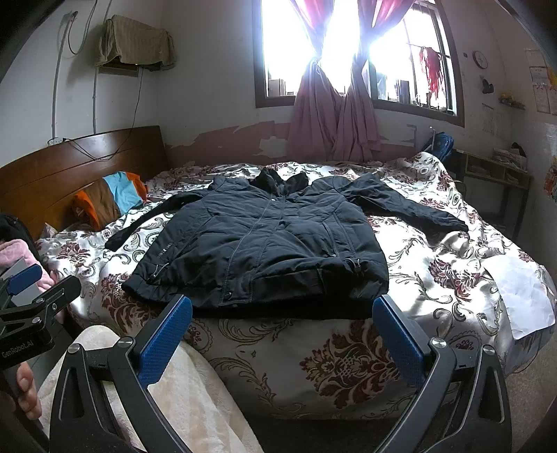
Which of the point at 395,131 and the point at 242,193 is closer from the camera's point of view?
the point at 242,193

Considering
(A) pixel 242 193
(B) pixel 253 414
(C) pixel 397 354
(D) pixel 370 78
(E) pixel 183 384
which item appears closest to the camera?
(C) pixel 397 354

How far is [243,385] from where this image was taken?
274 mm

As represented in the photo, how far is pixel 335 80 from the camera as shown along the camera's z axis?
1263mm

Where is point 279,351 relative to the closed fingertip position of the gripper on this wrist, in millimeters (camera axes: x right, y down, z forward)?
(-4, 144, 164)

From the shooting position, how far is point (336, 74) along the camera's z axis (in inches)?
49.03

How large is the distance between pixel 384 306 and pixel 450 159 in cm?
153.4

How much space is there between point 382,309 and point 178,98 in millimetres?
1985

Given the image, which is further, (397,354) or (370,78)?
(370,78)

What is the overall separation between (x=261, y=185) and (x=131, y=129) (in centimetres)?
119.8

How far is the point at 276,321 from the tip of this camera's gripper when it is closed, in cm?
21.6

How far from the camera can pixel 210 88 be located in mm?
1356

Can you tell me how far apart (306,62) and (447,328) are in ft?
5.69

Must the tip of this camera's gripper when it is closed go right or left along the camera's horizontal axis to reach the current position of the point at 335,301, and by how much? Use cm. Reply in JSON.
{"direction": "right", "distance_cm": 7.7}

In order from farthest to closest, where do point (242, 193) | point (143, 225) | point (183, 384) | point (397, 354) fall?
point (242, 193) > point (143, 225) > point (183, 384) > point (397, 354)

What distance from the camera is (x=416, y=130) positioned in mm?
1278

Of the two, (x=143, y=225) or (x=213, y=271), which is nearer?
(x=213, y=271)

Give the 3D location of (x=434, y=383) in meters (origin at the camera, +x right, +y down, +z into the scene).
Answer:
(0.050, 0.048, 0.042)

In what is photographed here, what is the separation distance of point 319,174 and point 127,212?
3.587 ft

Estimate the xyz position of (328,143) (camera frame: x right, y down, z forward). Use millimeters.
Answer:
(343, -656, 1425)

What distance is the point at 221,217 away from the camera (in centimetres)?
53.8

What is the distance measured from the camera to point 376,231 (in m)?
0.46

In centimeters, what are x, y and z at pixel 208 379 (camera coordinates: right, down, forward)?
(-10.3, 20.6, 24.0)

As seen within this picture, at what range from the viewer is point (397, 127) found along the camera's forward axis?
1300 mm

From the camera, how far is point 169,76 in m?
1.29

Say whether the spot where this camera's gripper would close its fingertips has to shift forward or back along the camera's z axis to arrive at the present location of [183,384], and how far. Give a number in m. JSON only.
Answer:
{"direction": "forward", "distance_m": 0.069}

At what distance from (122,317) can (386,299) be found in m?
0.43
